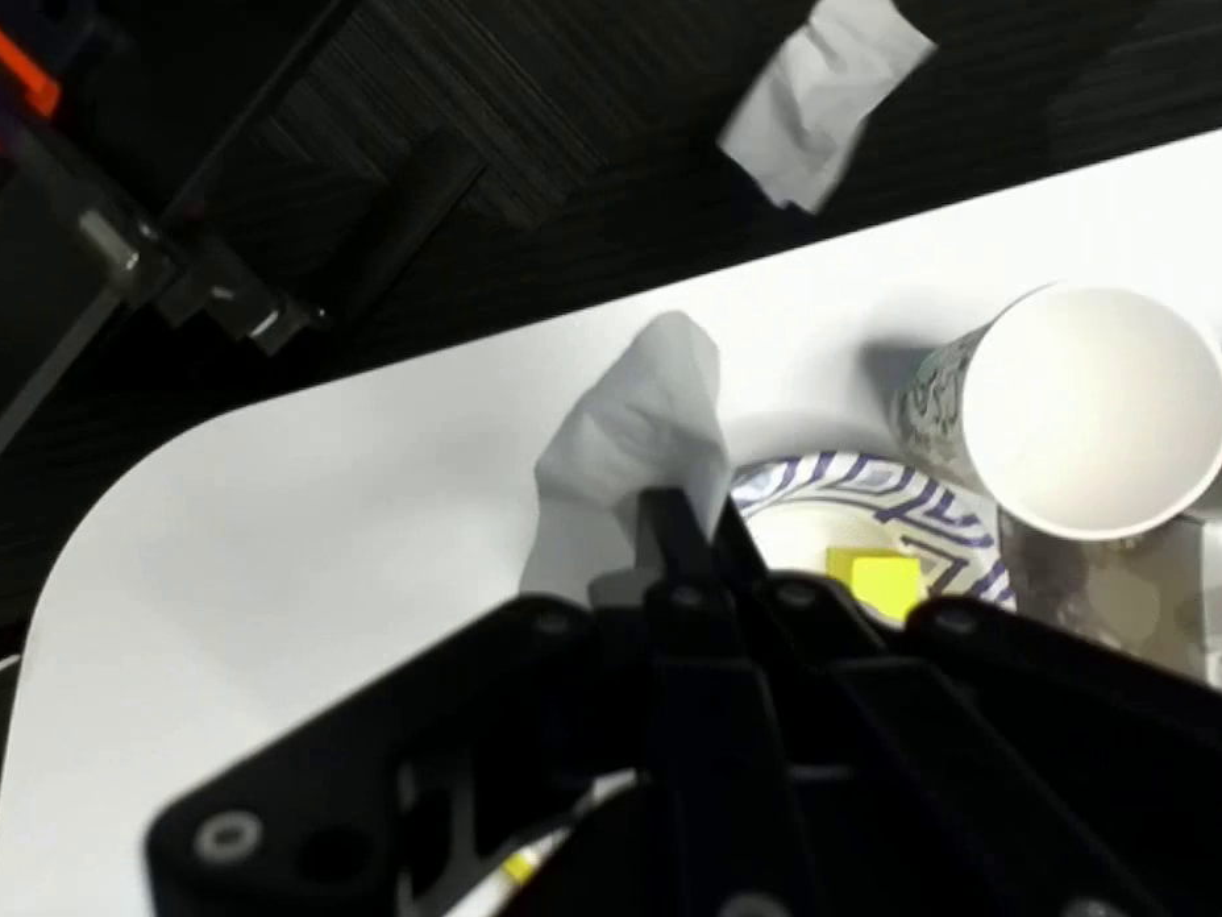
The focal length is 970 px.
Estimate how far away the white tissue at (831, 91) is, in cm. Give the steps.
Actual span ≈ 13.3 cm
Opposite edges: (777, 53), (867, 117)
Apparent span = sqrt((867 - 777)^2 + (117 - 53)^2) = 110 px
Depth = focal length * actual span / apparent span = 970 * 13.3 / 110 = 117.3 cm
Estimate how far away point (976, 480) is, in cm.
33.0
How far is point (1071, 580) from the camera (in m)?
0.379
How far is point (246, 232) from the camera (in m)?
1.229
